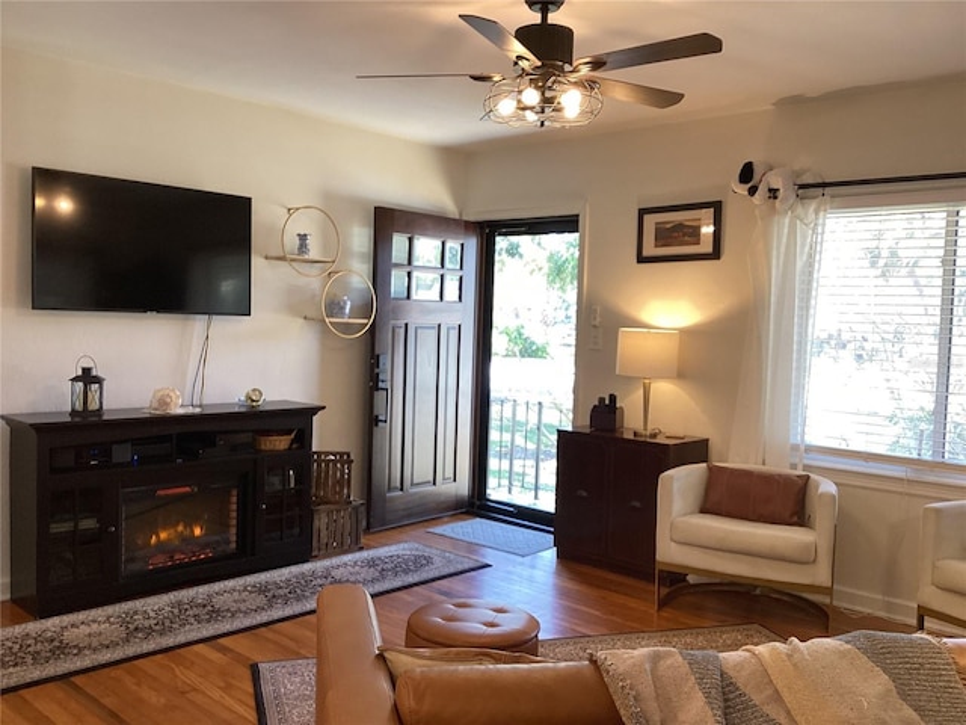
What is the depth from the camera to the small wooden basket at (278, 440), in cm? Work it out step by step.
Edges: (255, 443), (293, 441)
Actual size across the view ≈ 20.3 cm
Apparent size = √((293 − 255)² + (443 − 441)²) = 38 px
Focal length ≈ 820 px
Depth = focal length × actual size ÷ apparent size = 820 × 20.3 ÷ 38 = 438.1 cm
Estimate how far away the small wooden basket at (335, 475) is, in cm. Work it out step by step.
Edges: (332, 451), (332, 504)
Actual size across the view ≈ 32.1 cm
Apparent size = 504 − 451 = 53 px
Depth = focal length × actual size ÷ apparent size = 820 × 32.1 ÷ 53 = 496.6 cm
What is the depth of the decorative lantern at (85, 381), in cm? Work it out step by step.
Edges: (86, 354), (86, 417)
Actual size across the view ≈ 29.6 cm
Apparent size = 417 − 354 = 63 px
Depth = focal length × actual size ÷ apparent size = 820 × 29.6 ÷ 63 = 385.3 cm
